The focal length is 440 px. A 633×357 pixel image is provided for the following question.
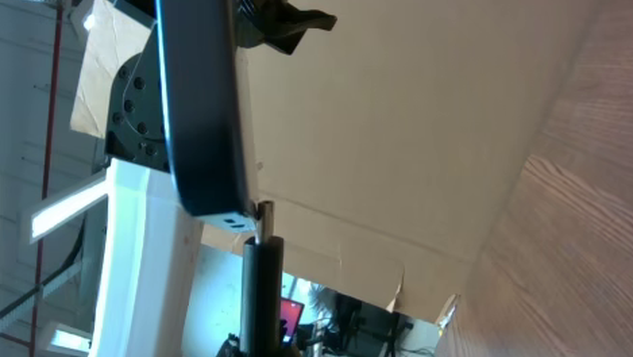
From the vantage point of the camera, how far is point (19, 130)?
3.074 m

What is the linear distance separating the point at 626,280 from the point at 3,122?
11.714ft

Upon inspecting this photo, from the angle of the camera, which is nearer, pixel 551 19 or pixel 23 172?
pixel 551 19

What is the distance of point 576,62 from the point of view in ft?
2.356

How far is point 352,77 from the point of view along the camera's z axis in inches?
30.92

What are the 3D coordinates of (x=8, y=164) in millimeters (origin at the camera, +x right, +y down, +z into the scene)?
(-2301, -111, 3042)

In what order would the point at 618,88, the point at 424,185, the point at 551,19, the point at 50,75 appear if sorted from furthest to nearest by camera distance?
the point at 50,75 → the point at 424,185 → the point at 551,19 → the point at 618,88

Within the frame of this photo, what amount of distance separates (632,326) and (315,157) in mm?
539

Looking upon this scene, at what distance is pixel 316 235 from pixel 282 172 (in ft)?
0.492

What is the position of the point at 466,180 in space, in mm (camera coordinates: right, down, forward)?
(263, 5, 813)

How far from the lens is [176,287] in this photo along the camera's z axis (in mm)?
274

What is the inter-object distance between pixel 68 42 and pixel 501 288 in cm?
336.8

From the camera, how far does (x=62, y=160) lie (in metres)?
3.312

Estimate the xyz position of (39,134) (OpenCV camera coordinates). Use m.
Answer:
(-2.193, -0.352, 3.265)

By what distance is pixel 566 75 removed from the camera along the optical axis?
73.7cm

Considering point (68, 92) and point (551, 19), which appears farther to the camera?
point (68, 92)

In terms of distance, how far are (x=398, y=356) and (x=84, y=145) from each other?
10.035 feet

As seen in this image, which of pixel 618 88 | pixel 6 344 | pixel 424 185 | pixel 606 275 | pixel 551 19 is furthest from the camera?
pixel 6 344

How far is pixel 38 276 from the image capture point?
3370 mm

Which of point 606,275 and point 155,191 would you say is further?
point 606,275

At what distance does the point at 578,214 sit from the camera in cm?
57.7

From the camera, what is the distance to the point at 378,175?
0.836 m

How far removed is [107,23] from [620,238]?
2.654 ft
